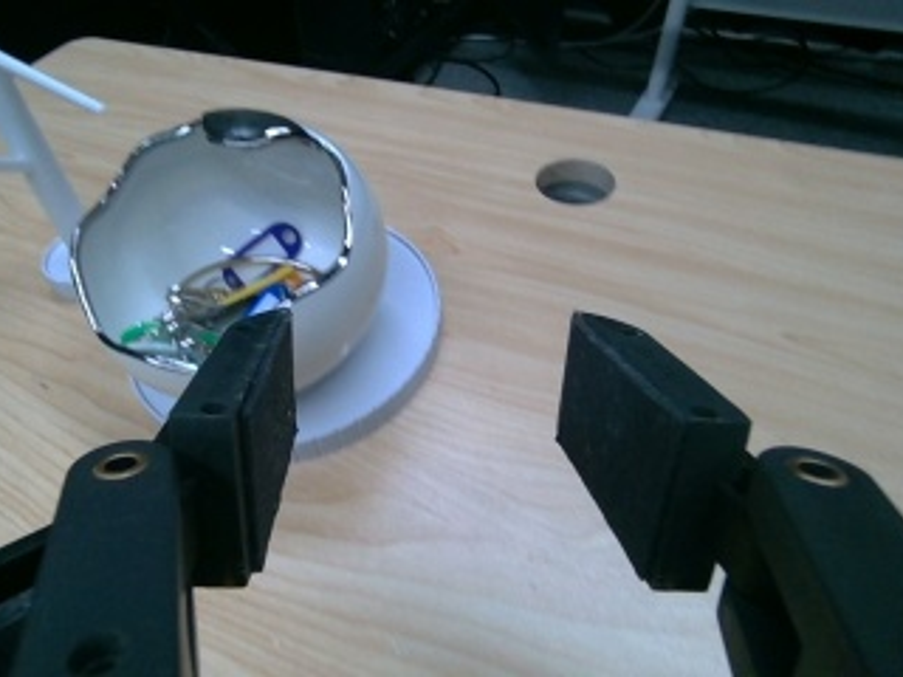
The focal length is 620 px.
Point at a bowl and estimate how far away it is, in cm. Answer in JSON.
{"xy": [232, 227], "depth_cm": 32.5}
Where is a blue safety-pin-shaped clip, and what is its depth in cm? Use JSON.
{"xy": [286, 235], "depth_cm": 32.6}
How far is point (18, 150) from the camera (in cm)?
31.6
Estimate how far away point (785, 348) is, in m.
0.295
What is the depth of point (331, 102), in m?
0.490
